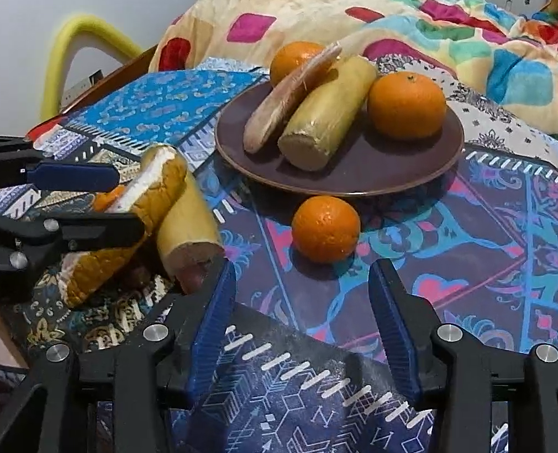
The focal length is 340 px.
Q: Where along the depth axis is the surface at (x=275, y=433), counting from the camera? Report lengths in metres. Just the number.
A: 0.128
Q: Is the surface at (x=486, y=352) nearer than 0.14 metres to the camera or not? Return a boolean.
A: True
